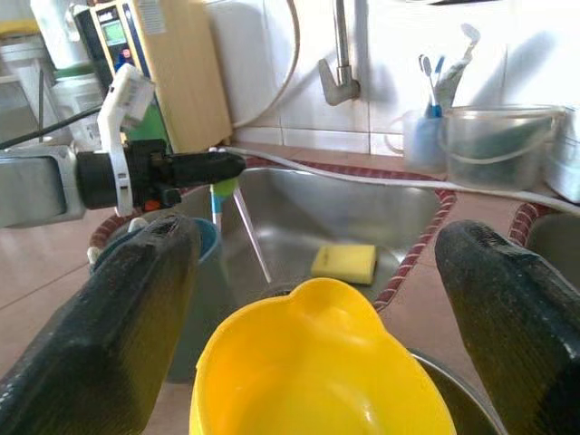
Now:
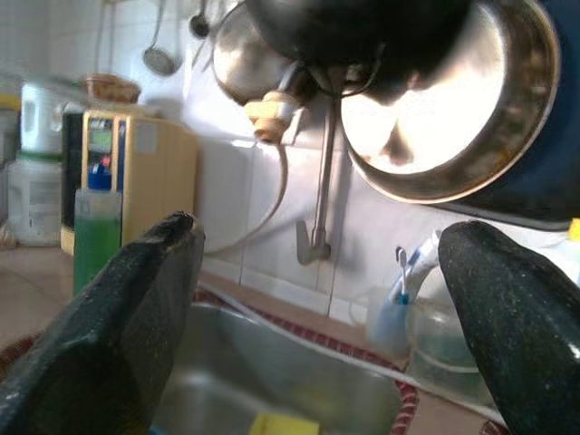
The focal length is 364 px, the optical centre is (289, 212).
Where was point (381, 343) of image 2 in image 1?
[419, 161]
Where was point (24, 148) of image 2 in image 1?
[57, 66]
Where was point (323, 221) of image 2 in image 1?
[345, 55]
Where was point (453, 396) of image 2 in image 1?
[491, 189]
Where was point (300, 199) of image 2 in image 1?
[319, 40]
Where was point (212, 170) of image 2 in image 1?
[229, 38]
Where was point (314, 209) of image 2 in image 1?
[334, 45]
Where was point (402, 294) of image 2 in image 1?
[434, 105]
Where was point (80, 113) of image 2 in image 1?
[87, 10]
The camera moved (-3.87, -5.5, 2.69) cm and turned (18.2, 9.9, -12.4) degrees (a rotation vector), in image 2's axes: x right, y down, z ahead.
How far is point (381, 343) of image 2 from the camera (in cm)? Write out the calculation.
Match in image 1: (419, 161)
Lens distortion: small
Corrected for the turn = (419, 161) rotated by (-18.2, -9.9, 12.4) degrees = (348, 299)
Shift in y = 299 − 343 = -44 px
Pixels from centre = 299 − 212 = 87 px
Depth = (focal length × move down − pixels from centre × move ahead) / shift = (364 × (-5.5) − 87 × 2.69) / (-44) = (-2002 − 234.03) / (-44) = -2236.03 / (-44) = 50.8 cm
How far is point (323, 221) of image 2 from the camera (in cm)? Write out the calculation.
Match in image 1: (345, 55)
Lens distortion: small
Corrected for the turn = (345, 55) rotated by (-18.2, -9.9, 12.4) degrees = (297, 188)
Shift in y = 188 − 221 = -33 px
Pixels from centre = 188 − 212 = -24 px
Depth = (focal length × move down − pixels from centre × move ahead) / shift = (364 × (-5.5) − (-24) × 2.69) / (-33) = (-2002 − (-64.56)) / (-33) = -1937.44 / (-33) = 58.7 cm
